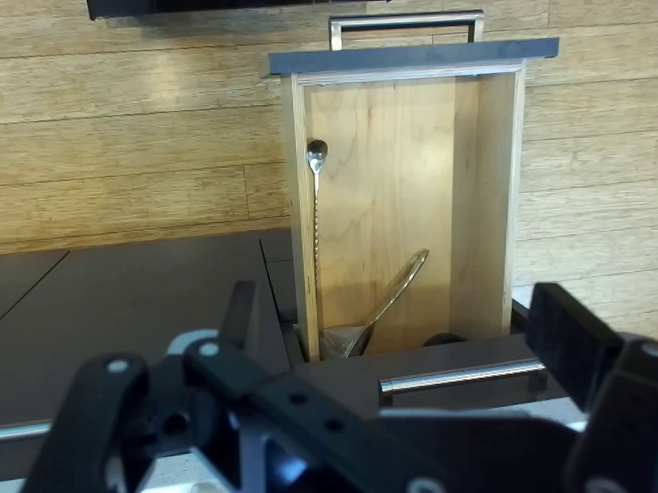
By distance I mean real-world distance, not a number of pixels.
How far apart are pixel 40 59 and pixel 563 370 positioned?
122.0 centimetres

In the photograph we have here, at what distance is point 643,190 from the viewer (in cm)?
142.0

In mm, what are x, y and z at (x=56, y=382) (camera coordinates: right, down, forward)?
(-314, 157, 560)

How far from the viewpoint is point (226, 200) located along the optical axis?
121.2cm

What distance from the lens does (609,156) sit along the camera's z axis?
1.374 meters

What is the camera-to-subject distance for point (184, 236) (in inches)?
47.97

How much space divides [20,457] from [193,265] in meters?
0.562

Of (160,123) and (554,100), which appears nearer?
(160,123)

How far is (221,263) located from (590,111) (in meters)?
1.019

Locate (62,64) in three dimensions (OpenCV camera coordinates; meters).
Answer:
(-0.580, -0.398, 1.062)

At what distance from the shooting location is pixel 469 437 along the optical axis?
3.66 inches

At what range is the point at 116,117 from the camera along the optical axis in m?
1.112

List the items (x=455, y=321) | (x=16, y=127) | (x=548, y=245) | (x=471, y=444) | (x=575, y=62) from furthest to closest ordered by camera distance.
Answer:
(x=548, y=245) → (x=575, y=62) → (x=16, y=127) → (x=455, y=321) → (x=471, y=444)

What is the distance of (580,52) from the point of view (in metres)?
1.282

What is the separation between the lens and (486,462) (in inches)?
3.43

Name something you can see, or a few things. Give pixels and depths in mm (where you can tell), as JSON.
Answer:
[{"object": "long spoon", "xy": [315, 205]}, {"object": "strainer", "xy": [397, 295], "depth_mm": 706}]

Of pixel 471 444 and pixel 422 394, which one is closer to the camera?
pixel 471 444

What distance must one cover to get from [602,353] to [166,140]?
1145 millimetres
